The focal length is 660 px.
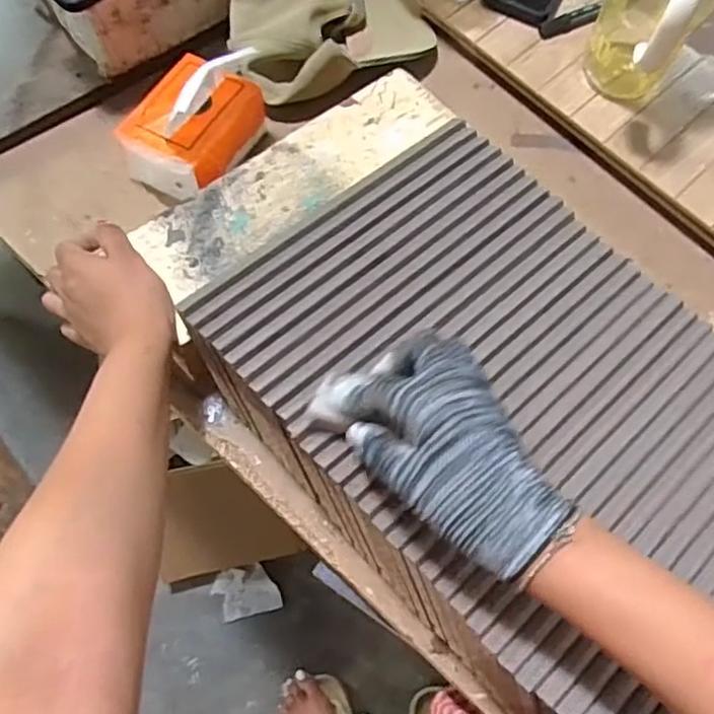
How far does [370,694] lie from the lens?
1.277 meters

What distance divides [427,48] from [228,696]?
1.172 m

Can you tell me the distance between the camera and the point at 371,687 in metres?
1.280

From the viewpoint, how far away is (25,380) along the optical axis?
4.971 ft

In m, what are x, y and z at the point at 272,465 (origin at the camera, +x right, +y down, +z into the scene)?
(-0.069, 0.088, 0.538)

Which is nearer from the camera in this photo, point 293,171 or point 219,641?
point 293,171

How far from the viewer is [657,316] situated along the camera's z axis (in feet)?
1.678

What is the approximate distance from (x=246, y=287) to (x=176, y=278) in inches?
2.56

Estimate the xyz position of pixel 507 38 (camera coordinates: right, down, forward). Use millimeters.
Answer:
(163, -345, 716)

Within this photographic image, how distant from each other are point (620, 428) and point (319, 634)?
1.009m

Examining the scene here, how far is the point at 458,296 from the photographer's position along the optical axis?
0.519m

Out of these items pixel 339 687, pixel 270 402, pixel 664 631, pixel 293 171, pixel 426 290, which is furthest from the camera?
pixel 339 687

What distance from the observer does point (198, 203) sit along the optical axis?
1.805 feet

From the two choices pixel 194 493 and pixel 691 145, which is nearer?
pixel 691 145

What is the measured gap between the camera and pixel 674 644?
314 millimetres

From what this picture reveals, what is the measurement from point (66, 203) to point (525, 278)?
42.4 centimetres

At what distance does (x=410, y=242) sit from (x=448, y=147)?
0.099 metres

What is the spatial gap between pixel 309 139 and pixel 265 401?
0.864 feet

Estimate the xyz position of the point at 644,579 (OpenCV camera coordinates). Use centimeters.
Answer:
(14.2, 11.0, 32.6)

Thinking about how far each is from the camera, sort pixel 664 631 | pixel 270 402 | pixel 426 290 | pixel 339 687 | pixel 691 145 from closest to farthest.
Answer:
pixel 664 631, pixel 270 402, pixel 426 290, pixel 691 145, pixel 339 687

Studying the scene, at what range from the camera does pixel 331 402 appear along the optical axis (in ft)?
1.387

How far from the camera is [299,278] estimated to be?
1.654ft

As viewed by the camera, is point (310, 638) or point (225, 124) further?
point (310, 638)
